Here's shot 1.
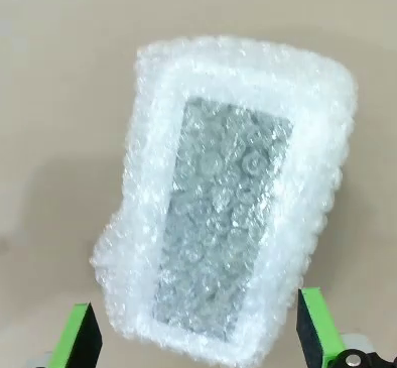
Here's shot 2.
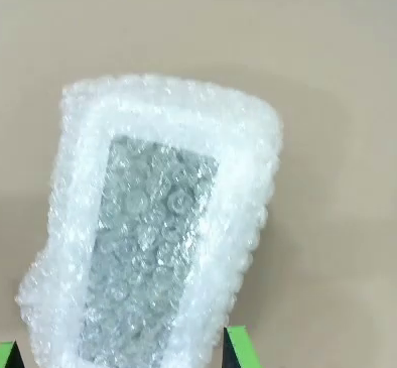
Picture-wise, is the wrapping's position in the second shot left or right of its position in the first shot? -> left
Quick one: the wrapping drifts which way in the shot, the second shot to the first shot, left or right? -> right
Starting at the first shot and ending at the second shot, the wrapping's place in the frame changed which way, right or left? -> left
